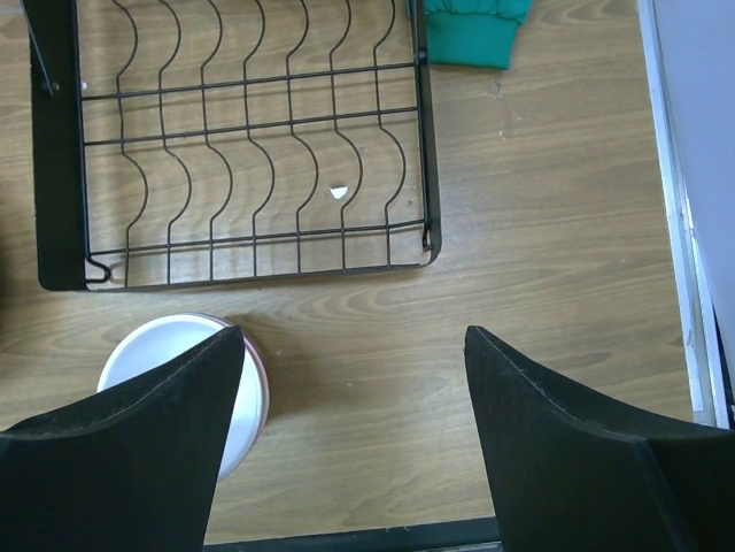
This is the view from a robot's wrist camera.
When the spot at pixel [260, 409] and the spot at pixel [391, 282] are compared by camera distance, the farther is the spot at pixel [391, 282].
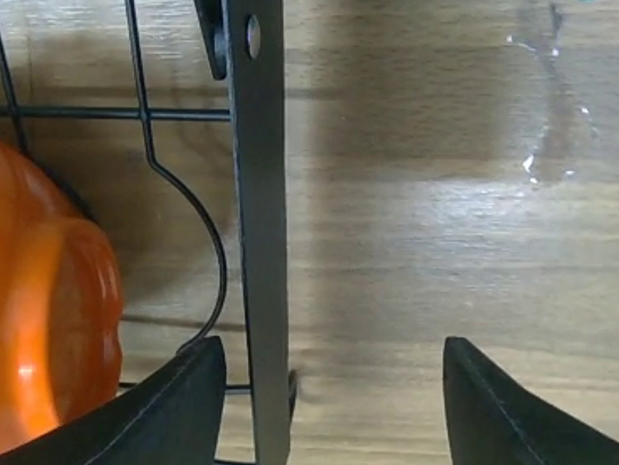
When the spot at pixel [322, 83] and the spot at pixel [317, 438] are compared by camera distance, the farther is the spot at pixel [317, 438].
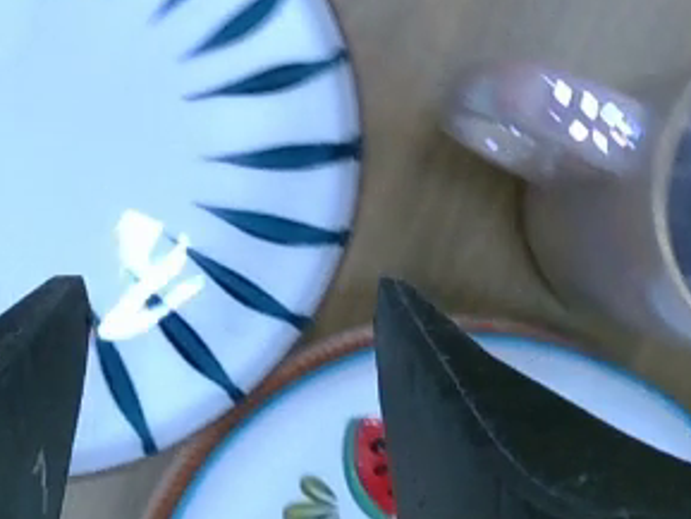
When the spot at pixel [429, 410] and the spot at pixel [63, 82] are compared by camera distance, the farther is the spot at pixel [63, 82].
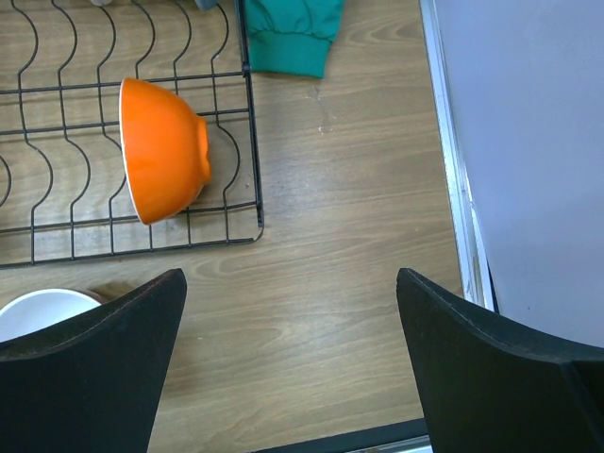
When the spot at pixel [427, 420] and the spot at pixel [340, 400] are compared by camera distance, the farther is the spot at pixel [340, 400].
